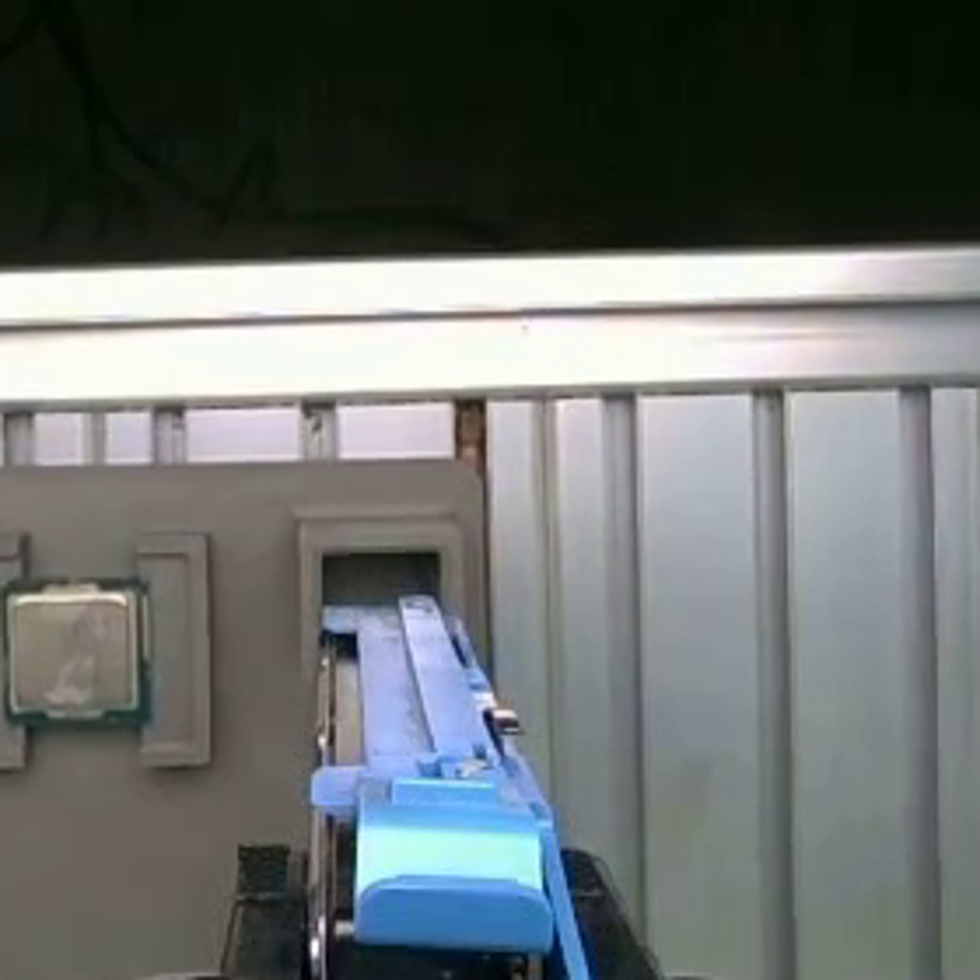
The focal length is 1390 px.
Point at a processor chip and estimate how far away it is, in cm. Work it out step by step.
Pixel: (75, 635)
Opposite edges: (75, 582), (75, 722)
Apparent span = 722 − 582 = 140 px
True span ≈ 3.5 cm
Depth = focal length × true span / apparent span = 1390 × 3.5 / 140 = 34.8 cm
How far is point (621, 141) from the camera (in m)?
1.211
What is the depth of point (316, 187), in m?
1.206
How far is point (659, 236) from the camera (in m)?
1.213
